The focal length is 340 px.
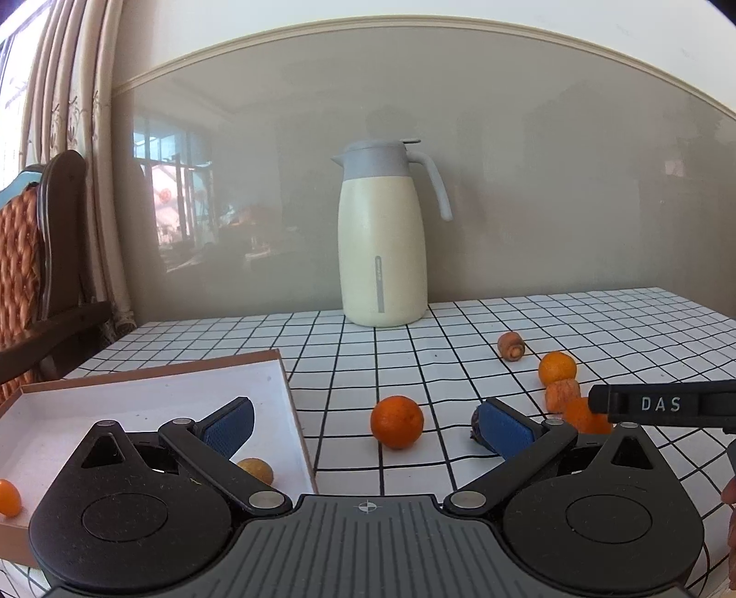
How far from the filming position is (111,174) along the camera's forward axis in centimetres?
53.4

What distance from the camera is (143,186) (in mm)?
570

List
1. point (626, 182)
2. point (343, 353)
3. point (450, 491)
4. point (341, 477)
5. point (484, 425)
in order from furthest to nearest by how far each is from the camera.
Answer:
point (626, 182) > point (343, 353) > point (341, 477) > point (450, 491) > point (484, 425)

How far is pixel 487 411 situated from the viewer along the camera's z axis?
0.419ft

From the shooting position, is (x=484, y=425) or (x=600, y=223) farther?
(x=600, y=223)

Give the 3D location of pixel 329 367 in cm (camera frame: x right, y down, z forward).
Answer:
(-4.4, 5.7, 38.9)

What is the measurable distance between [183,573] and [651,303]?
73.5cm

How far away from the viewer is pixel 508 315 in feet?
1.664

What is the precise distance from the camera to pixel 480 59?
496mm

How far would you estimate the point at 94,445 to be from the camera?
0.066 meters

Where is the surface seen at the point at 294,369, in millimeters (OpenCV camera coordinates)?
(-85, 60, 388)

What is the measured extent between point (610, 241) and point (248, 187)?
0.739 meters

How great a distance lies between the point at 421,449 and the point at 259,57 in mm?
701

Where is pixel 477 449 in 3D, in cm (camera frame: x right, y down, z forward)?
(8.1, 9.8, 23.3)

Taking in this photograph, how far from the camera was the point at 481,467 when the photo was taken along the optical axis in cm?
21.5

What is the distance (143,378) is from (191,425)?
0.853ft

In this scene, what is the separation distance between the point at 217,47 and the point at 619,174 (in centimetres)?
88.1

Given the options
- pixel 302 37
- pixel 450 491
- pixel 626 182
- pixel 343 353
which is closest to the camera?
pixel 450 491

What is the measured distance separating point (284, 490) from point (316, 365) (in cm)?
19.8

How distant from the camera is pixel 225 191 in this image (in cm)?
57.9

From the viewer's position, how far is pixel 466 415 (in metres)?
0.278

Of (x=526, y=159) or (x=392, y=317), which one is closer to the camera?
(x=392, y=317)

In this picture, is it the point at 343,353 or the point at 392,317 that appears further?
the point at 392,317
